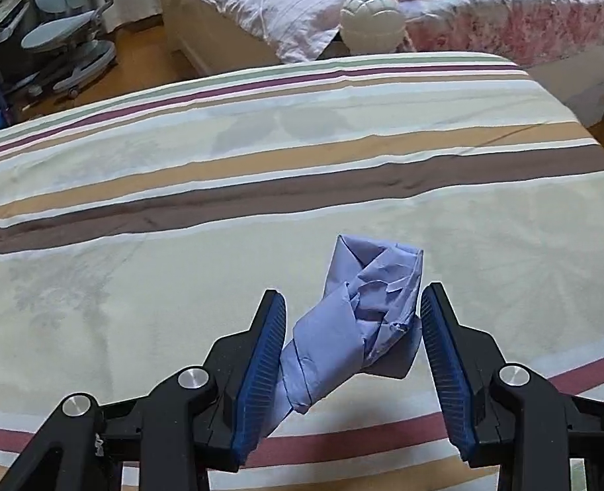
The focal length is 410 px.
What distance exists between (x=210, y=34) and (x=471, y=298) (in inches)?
54.40

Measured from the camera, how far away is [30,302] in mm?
203

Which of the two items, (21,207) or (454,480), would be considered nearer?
(454,480)

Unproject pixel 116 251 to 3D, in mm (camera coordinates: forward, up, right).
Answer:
(223, -6, -110)

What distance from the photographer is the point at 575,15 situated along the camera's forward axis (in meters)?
0.711

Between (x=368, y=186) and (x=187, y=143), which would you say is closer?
(x=368, y=186)

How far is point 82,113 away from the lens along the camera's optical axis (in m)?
0.350

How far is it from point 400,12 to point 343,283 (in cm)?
48.5

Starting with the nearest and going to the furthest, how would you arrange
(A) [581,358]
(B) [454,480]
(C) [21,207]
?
(B) [454,480]
(A) [581,358]
(C) [21,207]

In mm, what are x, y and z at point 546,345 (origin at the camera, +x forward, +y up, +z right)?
(156, -49, 108)

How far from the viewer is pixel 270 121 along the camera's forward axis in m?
0.294

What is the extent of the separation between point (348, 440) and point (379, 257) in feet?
0.254

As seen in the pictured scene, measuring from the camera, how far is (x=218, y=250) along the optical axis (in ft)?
0.706

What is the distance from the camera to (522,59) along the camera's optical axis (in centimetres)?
72.6

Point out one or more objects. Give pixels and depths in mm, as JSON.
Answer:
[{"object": "desk chair", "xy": [65, 21], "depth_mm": 1693}, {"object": "striped bedspread", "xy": [188, 179], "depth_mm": 258}]

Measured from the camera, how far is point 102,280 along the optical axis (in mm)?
209

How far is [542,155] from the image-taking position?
9.46 inches

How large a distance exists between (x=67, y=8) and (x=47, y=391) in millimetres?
2462
